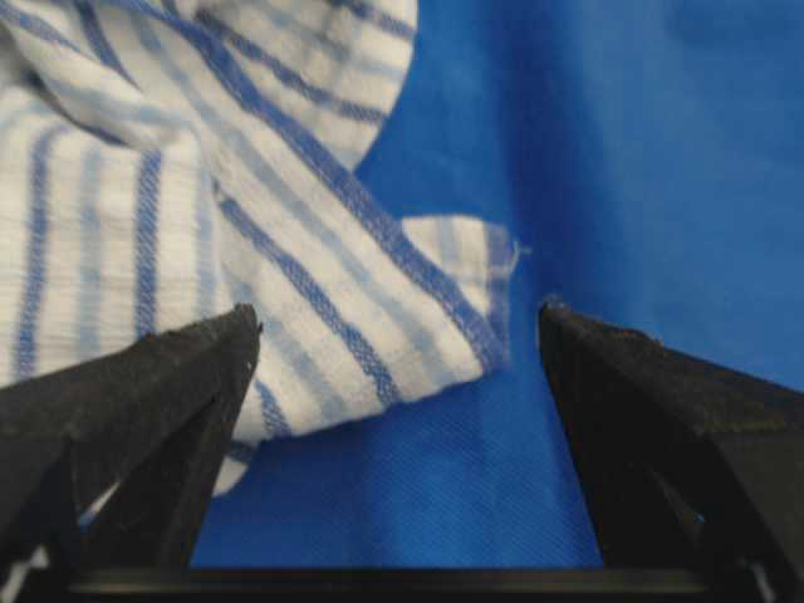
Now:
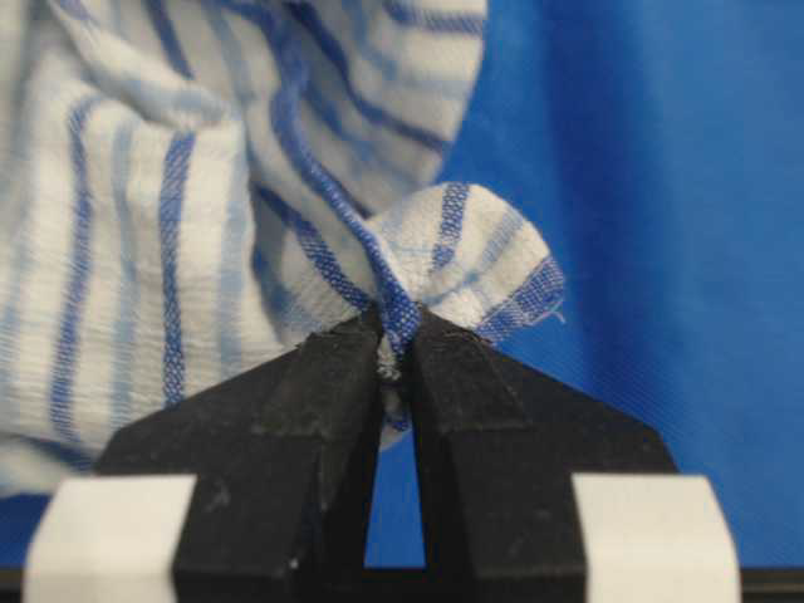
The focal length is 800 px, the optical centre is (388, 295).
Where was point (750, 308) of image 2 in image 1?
[703, 326]
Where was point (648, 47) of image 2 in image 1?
[599, 81]
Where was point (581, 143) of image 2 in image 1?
[536, 172]
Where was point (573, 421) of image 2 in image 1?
on the gripper
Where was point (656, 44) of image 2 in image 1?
[606, 78]
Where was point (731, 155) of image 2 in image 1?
[680, 181]
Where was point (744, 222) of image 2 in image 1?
[695, 245]
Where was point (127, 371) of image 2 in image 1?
hidden
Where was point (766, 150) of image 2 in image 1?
[714, 176]
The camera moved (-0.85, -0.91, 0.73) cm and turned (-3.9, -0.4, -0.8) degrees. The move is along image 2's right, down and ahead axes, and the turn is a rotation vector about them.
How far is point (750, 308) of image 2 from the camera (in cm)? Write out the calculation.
Same point in image 1: (703, 326)
Lens distortion: small
Corrected for the turn = (703, 326) rotated by (3.9, 0.4, 0.8) degrees = (709, 276)
Parallax in x = 709 - 750 = -41 px
Pixels from centre = 709 - 388 = 321 px
Depth = (focal length * move right - pixels from centre * move ahead) / parallax = (800 * (-0.85) - 321 * 0.73) / (-41) = (-680 - 234.33) / (-41) = -914.33 / (-41) = 22.3 cm
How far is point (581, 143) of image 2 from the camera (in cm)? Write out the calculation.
Same point in image 1: (536, 172)
Lens distortion: small
Corrected for the turn = (536, 172) rotated by (3.9, 0.4, 0.8) degrees = (546, 118)
Parallax in x = 546 - 581 = -35 px
Pixels from centre = 546 - 388 = 158 px
Depth = (focal length * move right - pixels from centre * move ahead) / parallax = (800 * (-0.85) - 158 * 0.73) / (-35) = (-680 - 115.34) / (-35) = -795.34 / (-35) = 22.7 cm
